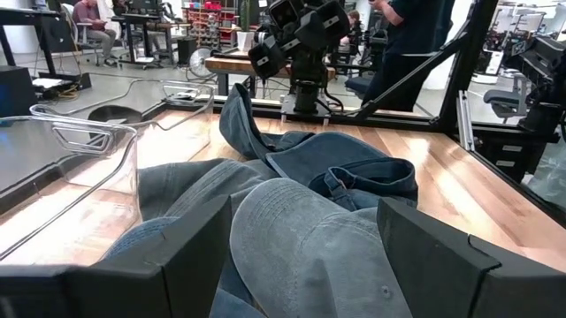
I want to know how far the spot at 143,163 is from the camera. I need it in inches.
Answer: 19.7
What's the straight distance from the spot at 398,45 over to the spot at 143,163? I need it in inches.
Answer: 92.6
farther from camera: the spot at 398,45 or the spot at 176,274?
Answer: spot at 398,45
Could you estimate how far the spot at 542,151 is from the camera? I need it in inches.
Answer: 31.5
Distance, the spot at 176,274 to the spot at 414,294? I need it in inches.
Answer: 2.6
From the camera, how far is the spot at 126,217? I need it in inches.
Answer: 14.2
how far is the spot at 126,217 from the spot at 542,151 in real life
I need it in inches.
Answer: 40.6
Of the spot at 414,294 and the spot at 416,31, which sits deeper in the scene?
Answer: spot at 416,31
